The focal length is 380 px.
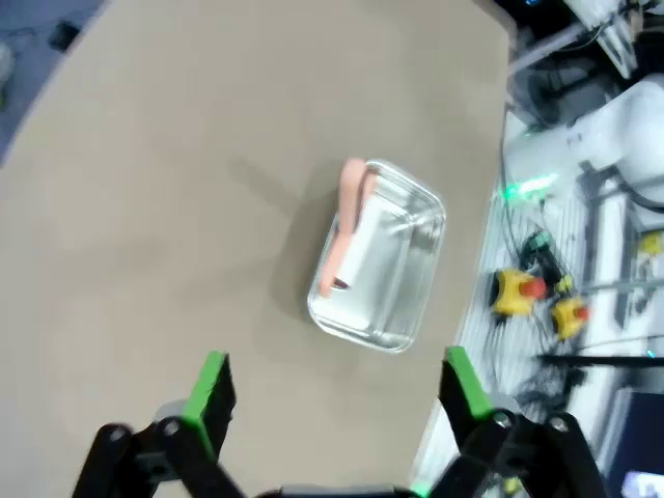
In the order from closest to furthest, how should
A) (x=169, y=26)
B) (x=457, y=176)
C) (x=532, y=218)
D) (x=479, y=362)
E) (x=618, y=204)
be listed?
(x=169, y=26), (x=457, y=176), (x=479, y=362), (x=532, y=218), (x=618, y=204)

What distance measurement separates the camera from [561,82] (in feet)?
6.52

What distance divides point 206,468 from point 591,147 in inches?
30.56

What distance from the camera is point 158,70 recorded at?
35.1 cm

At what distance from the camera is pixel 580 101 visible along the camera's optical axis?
1.89m

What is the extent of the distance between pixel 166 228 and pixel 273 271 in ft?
0.39

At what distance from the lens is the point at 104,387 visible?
0.31 meters

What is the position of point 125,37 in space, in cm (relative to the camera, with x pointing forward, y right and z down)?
(33.5, -23.6, -24.8)

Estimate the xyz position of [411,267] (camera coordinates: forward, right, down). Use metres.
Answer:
(0.438, 0.095, 0.015)

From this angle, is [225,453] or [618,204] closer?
[225,453]

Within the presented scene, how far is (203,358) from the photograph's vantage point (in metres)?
0.35

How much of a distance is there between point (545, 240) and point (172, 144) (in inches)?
28.88

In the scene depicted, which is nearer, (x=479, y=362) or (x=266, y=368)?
(x=266, y=368)

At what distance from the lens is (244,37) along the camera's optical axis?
0.39 m

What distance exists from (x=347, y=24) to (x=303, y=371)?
0.45 m

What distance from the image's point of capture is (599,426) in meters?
0.83

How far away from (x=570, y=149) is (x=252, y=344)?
67.6cm

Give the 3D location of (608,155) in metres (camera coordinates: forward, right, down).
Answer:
(0.565, 0.530, -0.191)

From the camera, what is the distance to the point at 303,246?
40.7 centimetres

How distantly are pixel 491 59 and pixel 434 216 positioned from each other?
0.38 m

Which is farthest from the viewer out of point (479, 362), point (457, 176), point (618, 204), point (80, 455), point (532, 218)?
point (618, 204)

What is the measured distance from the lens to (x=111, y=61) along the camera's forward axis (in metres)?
0.33

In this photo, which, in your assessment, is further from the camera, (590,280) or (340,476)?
(590,280)
